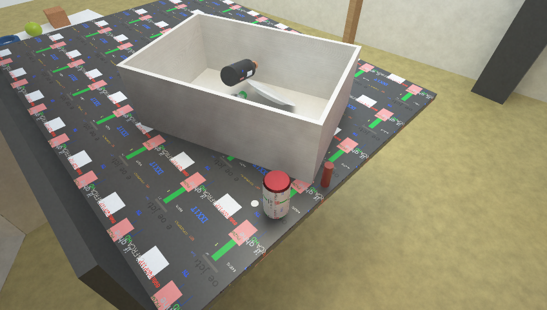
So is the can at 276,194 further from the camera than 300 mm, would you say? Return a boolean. True
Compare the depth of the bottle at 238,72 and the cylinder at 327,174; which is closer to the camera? The cylinder.
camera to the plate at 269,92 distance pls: 1071 mm.
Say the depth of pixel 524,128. 2187 mm.
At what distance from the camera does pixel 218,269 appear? 662 mm.
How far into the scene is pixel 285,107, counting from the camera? 1049 mm.
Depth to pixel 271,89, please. 1093 mm.
